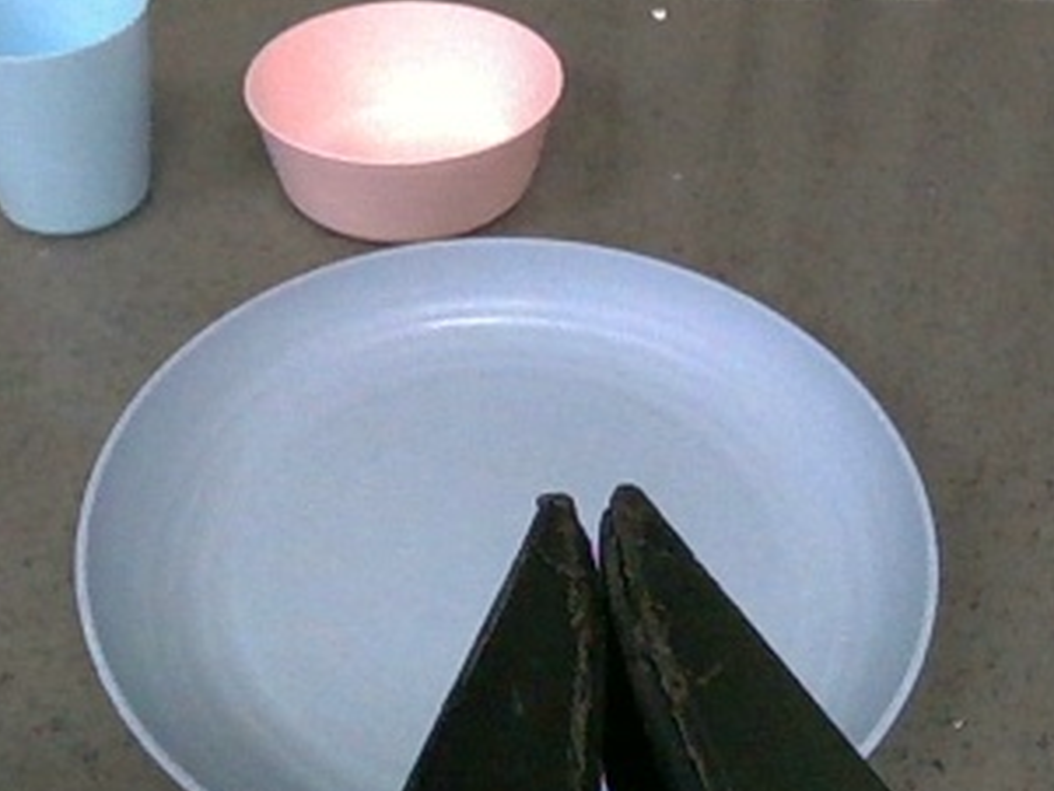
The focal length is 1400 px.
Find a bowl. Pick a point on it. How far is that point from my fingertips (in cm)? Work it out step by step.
Where the fingertips would meet: at (587, 529), depth ≈ 10.0 cm
Bowl: at (400, 113), depth ≈ 58.0 cm
Ahead = object depth − fingertip depth = 58.0 − 10.0 = 48.0 cm
Right of the fingertips ≈ -4.0 cm
Down from the fingertips ≈ -6.5 cm
Straight-line distance = √(ahead² + right² + down²) = √(48.0² + (-4.0)² + (-6.5)²) = 48.6 cm
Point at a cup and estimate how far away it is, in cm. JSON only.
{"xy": [50, 120], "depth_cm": 48.5}
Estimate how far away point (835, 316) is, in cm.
48.3
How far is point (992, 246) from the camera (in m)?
0.518
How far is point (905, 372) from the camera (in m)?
0.458
